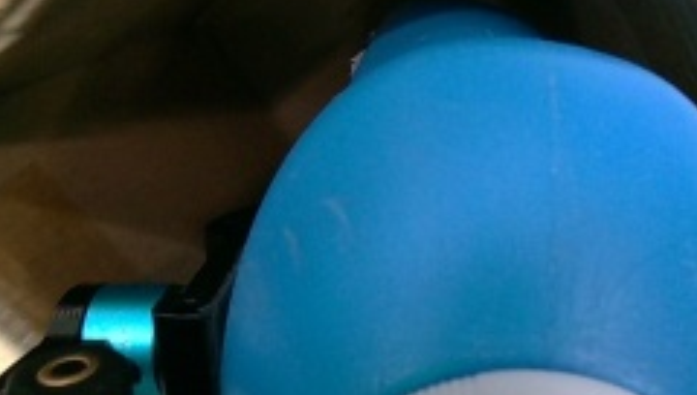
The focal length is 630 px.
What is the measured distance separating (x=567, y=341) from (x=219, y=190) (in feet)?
0.381

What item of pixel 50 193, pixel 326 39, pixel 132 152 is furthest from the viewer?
pixel 326 39

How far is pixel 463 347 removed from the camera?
6.3cm

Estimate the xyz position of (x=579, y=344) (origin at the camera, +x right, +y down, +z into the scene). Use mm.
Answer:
(24, 15, 63)

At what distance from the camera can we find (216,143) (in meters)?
0.180

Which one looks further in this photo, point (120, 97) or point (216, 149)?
point (216, 149)

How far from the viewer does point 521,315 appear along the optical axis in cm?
6.3

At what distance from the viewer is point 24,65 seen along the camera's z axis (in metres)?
0.100

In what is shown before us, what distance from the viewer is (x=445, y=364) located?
6.3 centimetres

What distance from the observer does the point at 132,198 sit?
0.418ft

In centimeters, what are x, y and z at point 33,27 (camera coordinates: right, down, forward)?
(-3.9, -2.1, 8.2)

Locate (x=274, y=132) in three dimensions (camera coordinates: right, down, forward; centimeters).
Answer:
(-2.6, -2.3, 23.3)

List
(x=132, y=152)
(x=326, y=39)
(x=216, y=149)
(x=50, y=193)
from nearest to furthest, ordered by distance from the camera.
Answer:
(x=50, y=193) < (x=132, y=152) < (x=216, y=149) < (x=326, y=39)

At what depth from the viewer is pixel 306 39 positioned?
23.2cm

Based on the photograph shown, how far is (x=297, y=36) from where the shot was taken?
0.762 feet

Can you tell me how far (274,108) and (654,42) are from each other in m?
0.163

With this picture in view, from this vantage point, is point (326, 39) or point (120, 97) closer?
point (120, 97)

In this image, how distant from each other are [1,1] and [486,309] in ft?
0.205

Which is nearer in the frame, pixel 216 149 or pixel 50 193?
pixel 50 193

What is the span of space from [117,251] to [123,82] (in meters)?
0.056

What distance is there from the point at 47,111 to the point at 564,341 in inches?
3.97

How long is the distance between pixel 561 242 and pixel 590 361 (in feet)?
0.042

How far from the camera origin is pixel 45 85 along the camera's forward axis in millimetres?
125
